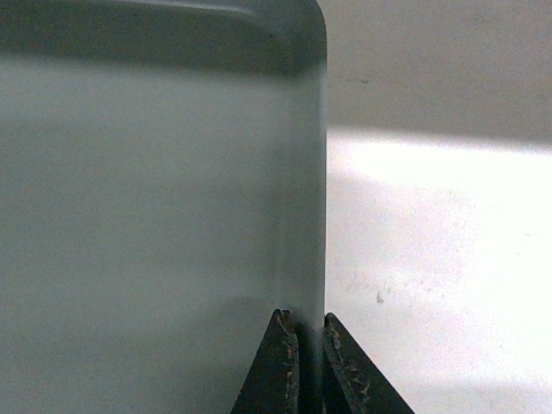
**how far away is the spot at pixel (x=181, y=347) from the tray at (x=89, y=226)
(in centimeters) No need to be exact. If something is missing from the image, reply n/a.**
4

